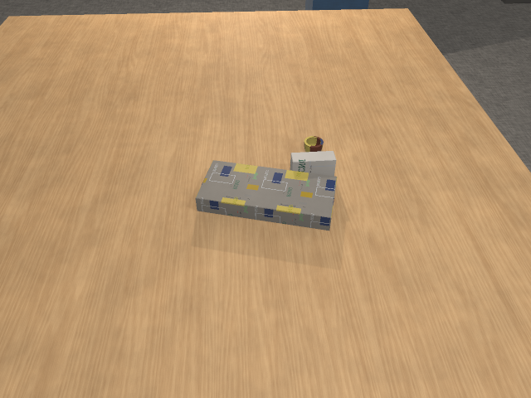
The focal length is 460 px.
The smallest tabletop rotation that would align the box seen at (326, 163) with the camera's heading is 85°.
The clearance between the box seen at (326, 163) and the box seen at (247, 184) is 0.6 cm.
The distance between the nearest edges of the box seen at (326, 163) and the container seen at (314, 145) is 4.2 cm.
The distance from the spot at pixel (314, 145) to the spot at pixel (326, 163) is 9.4 cm.
